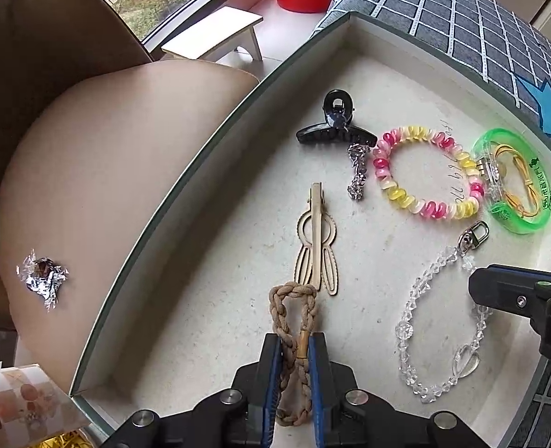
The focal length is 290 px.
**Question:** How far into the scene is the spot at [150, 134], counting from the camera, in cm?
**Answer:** 32.2 cm.

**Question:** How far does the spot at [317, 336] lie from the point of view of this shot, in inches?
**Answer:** About 4.5 in from the camera.

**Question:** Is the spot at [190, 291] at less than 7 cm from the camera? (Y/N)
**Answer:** N.

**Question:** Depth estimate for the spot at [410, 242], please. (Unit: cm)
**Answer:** Close to 14.2 cm.

